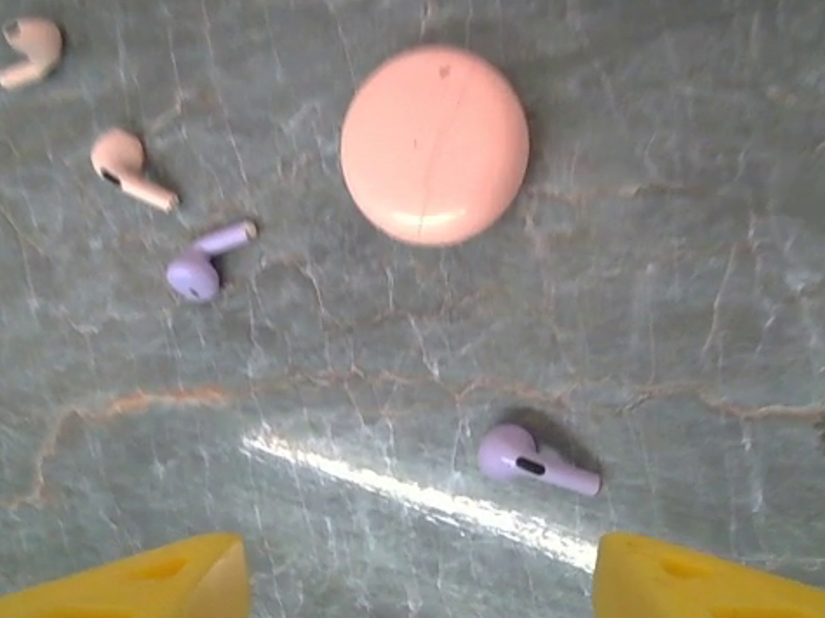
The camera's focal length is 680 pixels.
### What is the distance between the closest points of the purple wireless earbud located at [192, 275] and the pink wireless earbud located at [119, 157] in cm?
1.4

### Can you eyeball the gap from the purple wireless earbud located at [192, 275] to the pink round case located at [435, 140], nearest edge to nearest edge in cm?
4.4

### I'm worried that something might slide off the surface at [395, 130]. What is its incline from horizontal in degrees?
6

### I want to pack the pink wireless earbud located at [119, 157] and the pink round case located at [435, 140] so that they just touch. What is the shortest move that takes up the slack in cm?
6.8

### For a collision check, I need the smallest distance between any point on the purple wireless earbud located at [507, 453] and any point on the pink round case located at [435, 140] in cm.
5.0

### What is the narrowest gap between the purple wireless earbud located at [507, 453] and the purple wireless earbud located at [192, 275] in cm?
9.2

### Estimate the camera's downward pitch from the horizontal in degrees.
67

